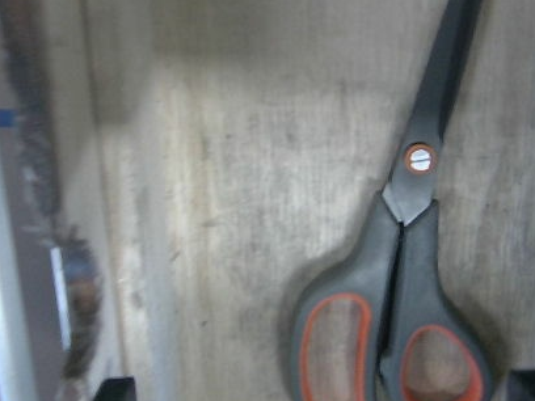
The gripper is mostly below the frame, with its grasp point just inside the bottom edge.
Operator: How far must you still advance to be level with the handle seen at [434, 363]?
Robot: 7.6 centimetres.
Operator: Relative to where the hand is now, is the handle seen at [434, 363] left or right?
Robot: Right.
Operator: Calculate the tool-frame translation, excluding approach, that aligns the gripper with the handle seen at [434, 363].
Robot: 5.1 centimetres right, then 2.8 centimetres down.
